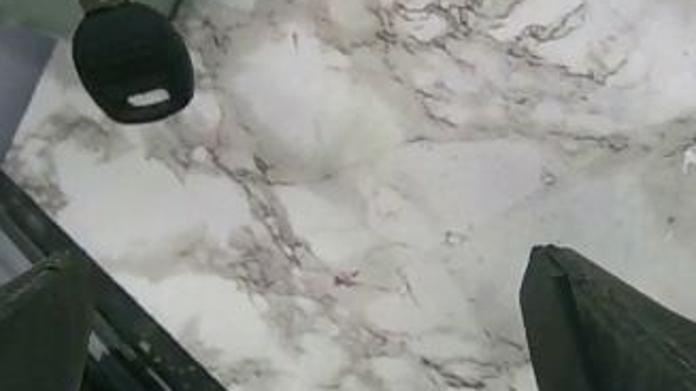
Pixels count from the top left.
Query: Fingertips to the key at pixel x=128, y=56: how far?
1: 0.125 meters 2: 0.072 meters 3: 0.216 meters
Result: 2
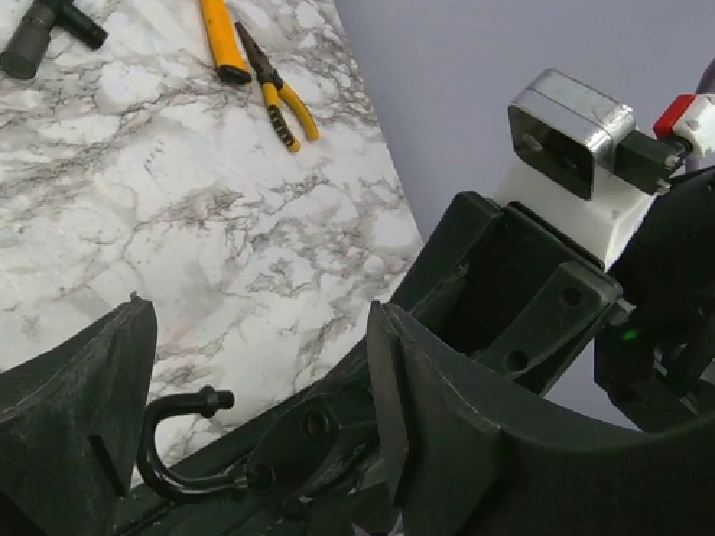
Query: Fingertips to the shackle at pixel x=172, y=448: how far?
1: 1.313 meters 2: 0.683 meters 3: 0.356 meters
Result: 3
